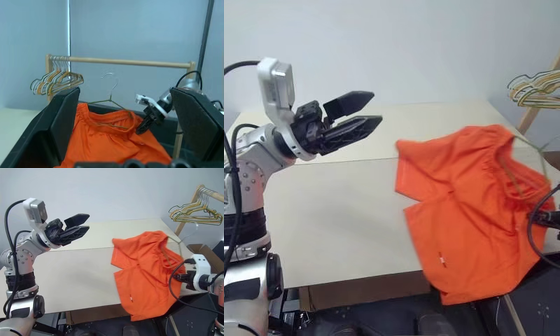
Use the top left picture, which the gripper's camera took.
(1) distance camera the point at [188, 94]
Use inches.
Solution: 3.3 inches
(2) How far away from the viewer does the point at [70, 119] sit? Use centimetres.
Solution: 8.2 centimetres
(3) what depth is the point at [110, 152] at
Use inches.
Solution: 16.0 inches
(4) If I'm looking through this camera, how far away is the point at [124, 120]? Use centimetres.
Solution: 48.7 centimetres
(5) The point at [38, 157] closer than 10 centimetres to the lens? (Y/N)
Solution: Y
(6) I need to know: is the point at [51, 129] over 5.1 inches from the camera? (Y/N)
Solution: N
